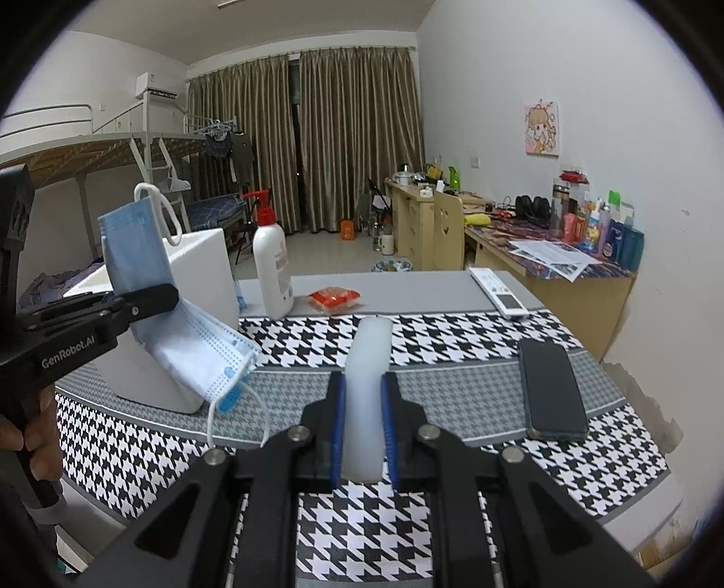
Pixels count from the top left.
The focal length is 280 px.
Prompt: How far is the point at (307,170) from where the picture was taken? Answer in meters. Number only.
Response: 3.39

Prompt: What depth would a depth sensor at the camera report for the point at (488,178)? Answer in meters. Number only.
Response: 1.75

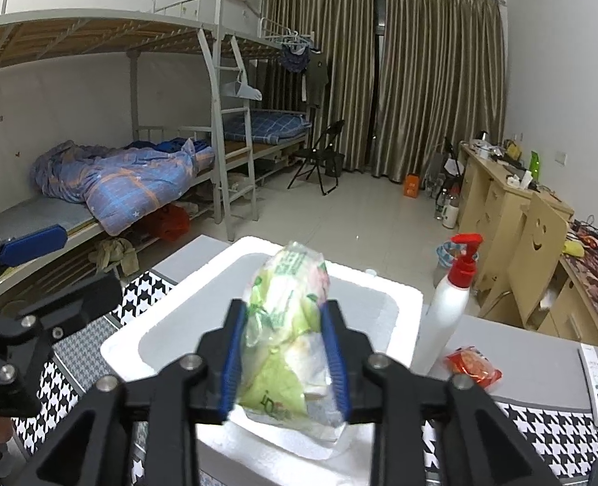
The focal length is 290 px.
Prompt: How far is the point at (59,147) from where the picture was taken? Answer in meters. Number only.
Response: 1.43

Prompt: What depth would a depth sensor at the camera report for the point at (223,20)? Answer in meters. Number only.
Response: 2.65

